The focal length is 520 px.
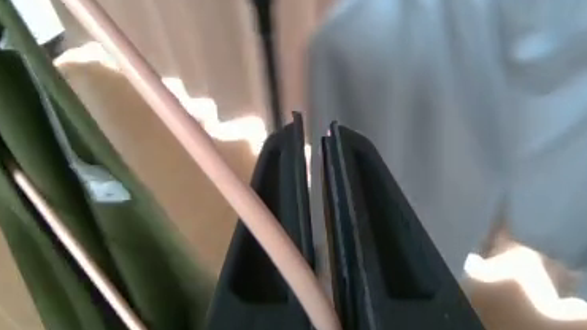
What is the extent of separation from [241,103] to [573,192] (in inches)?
33.38

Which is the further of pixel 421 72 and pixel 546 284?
pixel 546 284

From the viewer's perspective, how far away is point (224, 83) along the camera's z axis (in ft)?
4.138

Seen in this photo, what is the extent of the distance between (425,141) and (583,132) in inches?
7.33

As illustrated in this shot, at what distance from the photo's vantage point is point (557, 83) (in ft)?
1.467

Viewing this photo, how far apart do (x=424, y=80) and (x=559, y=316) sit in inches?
36.27

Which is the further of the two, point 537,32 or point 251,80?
point 251,80

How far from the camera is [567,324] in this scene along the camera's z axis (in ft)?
3.542

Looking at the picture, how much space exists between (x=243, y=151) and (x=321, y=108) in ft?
3.414

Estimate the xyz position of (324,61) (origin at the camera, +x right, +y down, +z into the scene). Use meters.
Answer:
(0.023, -0.075, 0.375)

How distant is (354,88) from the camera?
0.391 meters

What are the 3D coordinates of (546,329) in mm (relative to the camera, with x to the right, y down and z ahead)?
(525, 341, 1077)

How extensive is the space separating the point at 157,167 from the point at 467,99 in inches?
44.69

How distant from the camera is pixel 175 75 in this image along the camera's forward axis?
1.376 meters

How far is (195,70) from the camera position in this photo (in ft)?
4.252

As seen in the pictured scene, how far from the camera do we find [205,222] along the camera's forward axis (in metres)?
1.311

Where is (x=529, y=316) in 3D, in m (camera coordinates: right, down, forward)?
(0.497, 0.320, 1.096)

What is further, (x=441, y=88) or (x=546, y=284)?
(x=546, y=284)

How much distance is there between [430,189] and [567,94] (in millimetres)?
146

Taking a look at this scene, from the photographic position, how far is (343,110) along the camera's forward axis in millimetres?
409

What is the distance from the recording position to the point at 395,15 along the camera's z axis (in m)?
0.344
